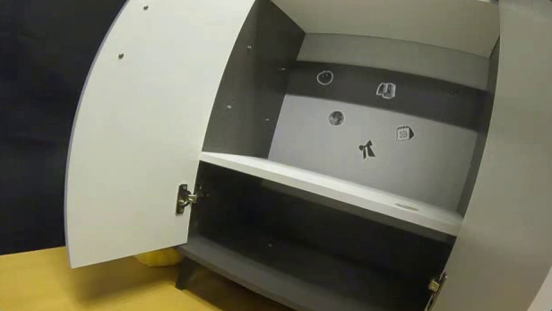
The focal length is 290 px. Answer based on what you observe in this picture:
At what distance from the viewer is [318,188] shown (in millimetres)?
408

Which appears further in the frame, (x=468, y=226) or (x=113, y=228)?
(x=113, y=228)

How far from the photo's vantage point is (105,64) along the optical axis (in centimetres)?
33.3

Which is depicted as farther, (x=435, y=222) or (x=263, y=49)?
(x=263, y=49)

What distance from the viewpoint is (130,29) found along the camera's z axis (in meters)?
0.343

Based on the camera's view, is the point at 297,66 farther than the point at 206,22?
Yes

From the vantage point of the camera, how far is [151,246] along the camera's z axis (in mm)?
469

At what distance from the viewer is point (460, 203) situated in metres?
0.496

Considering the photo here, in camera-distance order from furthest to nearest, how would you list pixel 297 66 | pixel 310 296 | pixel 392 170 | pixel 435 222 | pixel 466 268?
pixel 297 66 → pixel 392 170 → pixel 310 296 → pixel 435 222 → pixel 466 268

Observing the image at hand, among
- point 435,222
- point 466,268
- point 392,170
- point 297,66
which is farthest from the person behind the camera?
point 297,66

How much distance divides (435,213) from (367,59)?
1.489 feet

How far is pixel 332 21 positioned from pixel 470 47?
338mm

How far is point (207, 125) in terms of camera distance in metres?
0.530

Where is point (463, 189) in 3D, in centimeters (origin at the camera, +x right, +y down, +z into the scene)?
(39.3, 6.5, 50.4)

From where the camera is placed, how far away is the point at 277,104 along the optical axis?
72.1 centimetres

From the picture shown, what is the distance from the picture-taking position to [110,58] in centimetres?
33.7

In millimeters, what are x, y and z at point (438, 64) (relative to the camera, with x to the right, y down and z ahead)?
(361, -263, 565)

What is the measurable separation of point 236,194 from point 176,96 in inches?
12.26

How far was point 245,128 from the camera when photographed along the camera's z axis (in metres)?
0.641

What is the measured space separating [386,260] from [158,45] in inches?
26.72

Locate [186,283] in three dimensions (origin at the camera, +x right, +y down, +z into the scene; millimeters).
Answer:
(-218, 320, 575)

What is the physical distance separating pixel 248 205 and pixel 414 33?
0.634 metres

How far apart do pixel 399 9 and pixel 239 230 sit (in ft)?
2.246
